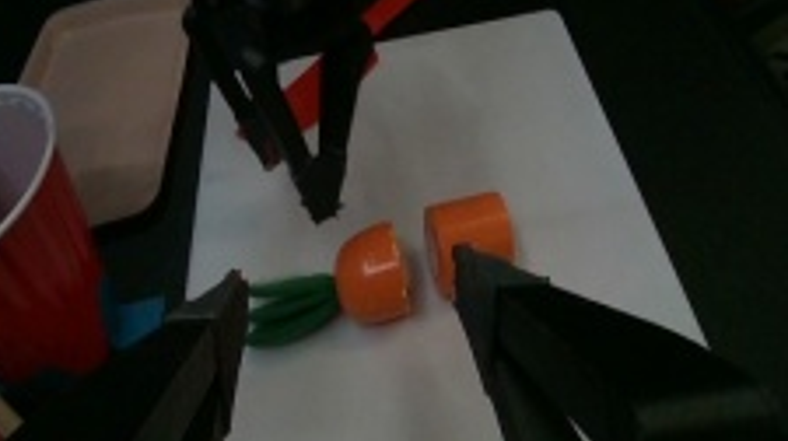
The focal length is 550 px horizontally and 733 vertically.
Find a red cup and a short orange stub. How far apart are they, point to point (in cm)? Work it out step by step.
Red cup: at (29, 288), depth ~ 24.1 cm
Short orange stub: at (372, 278), depth ~ 27.4 cm
Gap across the image ~ 15.4 cm
Depth gap = 27.4 - 24.1 = 3.3 cm
Distance = sqrt(gap across the image**2 + depth gap**2) = sqrt(15.4**2 + 3.3**2) = 15.7 cm
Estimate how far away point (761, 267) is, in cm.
28.7
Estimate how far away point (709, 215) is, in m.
0.31
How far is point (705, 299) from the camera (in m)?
0.28
